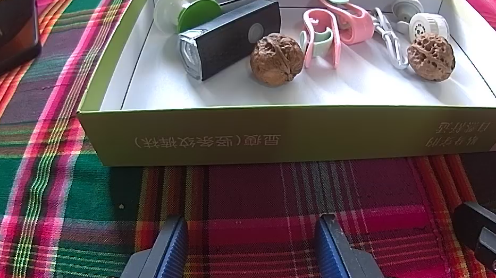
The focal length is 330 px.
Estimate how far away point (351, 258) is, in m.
0.089
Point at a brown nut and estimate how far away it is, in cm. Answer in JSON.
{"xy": [276, 59], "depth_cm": 16.3}
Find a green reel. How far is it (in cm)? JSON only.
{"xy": [175, 10], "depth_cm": 19.2}
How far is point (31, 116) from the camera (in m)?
0.170
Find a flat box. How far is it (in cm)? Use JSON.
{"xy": [303, 141], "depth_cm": 13.4}
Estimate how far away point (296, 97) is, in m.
0.173
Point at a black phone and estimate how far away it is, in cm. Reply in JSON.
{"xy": [3, 37], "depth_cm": 21.8}
